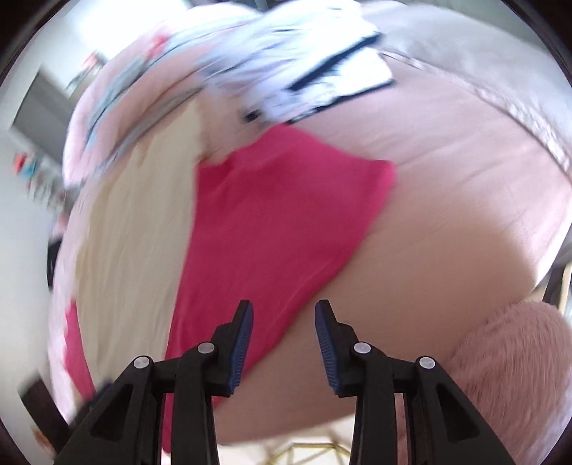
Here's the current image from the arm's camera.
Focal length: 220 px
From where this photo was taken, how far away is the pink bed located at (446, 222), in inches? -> 6.1 in
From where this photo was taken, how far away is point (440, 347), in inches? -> 4.9 in
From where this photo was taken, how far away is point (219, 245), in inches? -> 9.1 in
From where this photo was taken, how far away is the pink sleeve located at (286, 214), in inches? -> 8.5 in
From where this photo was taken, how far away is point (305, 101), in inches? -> 11.6 in
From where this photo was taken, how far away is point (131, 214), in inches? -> 14.2 in
